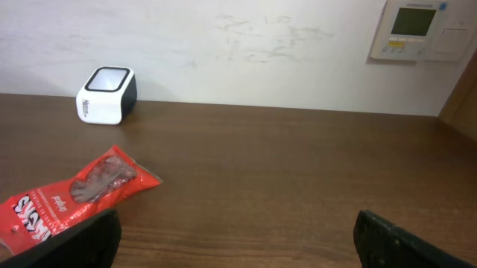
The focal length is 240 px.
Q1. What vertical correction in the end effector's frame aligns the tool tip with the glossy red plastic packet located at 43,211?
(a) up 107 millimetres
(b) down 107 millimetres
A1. (b) down 107 millimetres

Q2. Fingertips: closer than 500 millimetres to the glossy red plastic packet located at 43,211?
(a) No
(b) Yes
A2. (b) Yes

